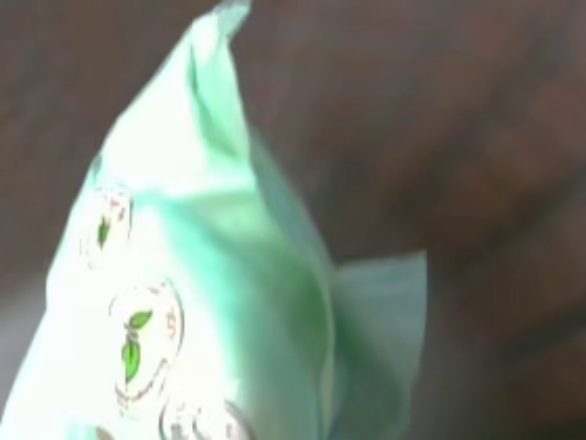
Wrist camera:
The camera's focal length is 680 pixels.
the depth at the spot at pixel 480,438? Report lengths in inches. 11.4
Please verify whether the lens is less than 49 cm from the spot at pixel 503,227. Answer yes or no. Yes
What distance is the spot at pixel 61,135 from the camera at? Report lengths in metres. 0.217
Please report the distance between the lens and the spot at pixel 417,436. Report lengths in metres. 0.287
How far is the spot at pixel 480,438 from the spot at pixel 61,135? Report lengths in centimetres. 20.7
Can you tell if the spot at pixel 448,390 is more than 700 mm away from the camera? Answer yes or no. No
